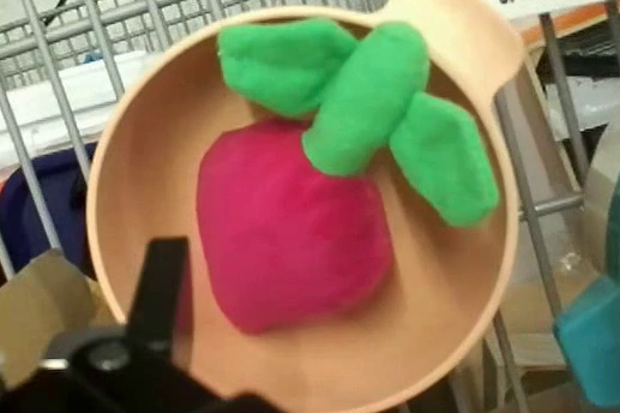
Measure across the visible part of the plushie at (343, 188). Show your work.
Actual size ≈ 8.1 cm
Opposite edges: (308, 19), (367, 299)
Size in pixels = sqrt((367 - 308)^2 + (299 - 19)^2) = 286 px
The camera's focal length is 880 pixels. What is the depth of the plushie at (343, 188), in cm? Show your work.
Depth = focal length * actual size / size in pixels = 880 * 8.1 / 286 = 24.9 cm
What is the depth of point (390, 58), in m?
0.216
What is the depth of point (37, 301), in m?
0.263
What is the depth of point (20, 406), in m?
0.112
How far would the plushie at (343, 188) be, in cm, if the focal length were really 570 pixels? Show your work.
Depth = focal length * actual size / size in pixels = 570 * 8.1 / 286 = 16.1 cm
